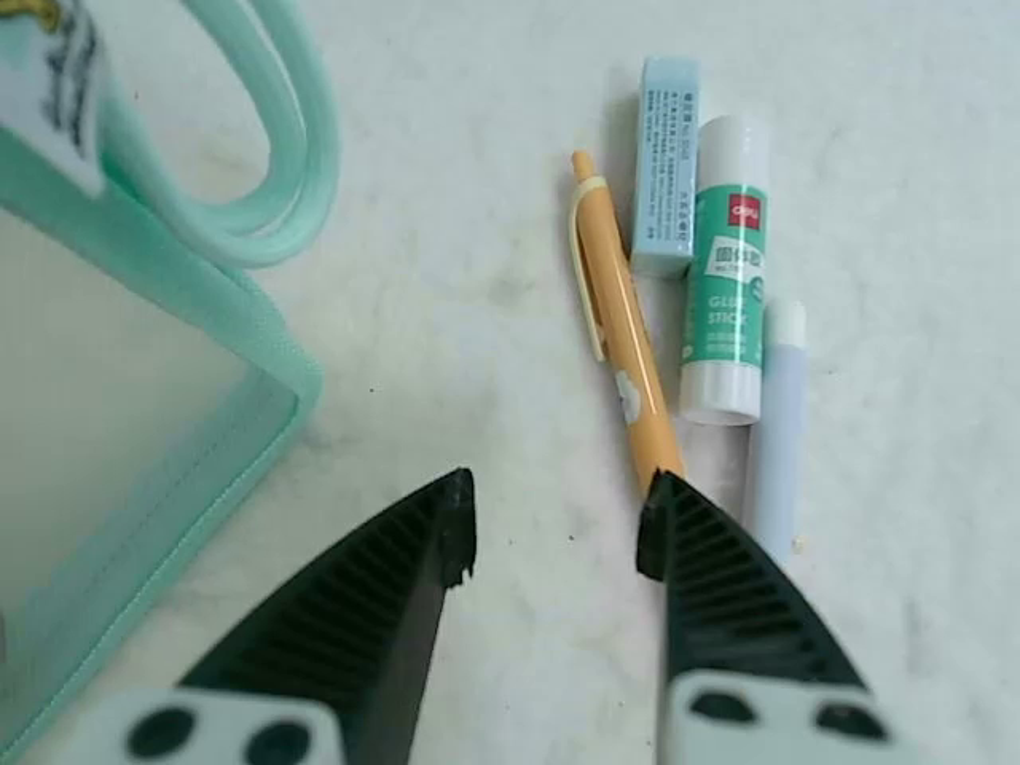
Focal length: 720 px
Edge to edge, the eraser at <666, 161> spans 1.5cm.
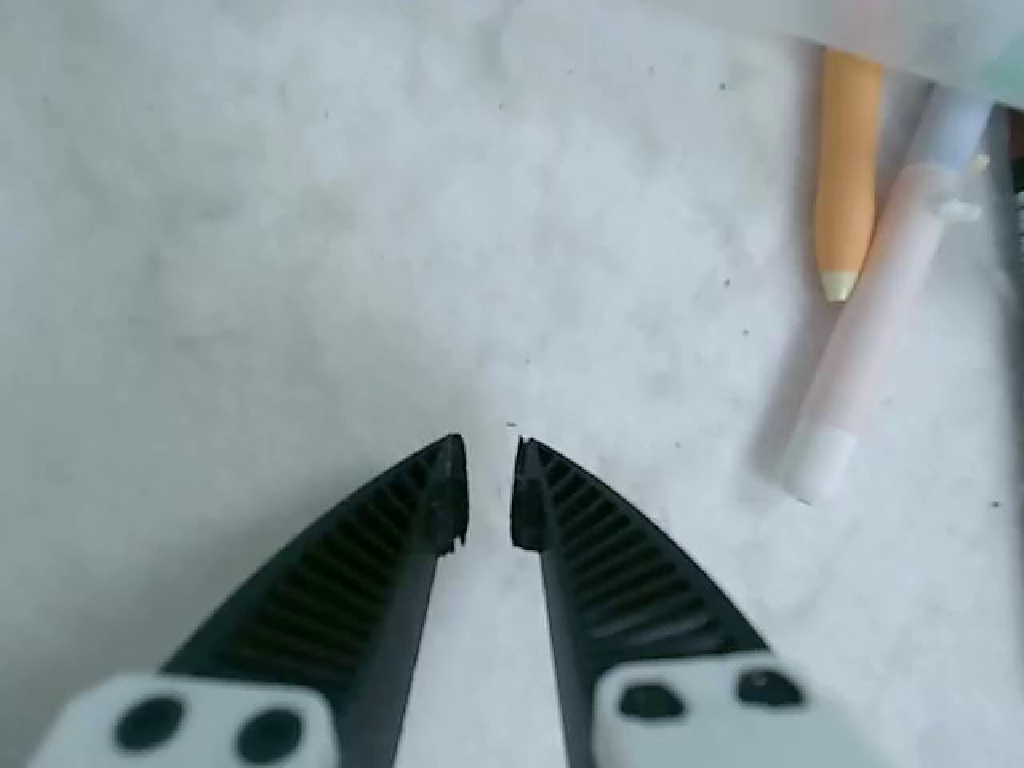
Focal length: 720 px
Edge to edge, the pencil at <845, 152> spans 1.4cm.
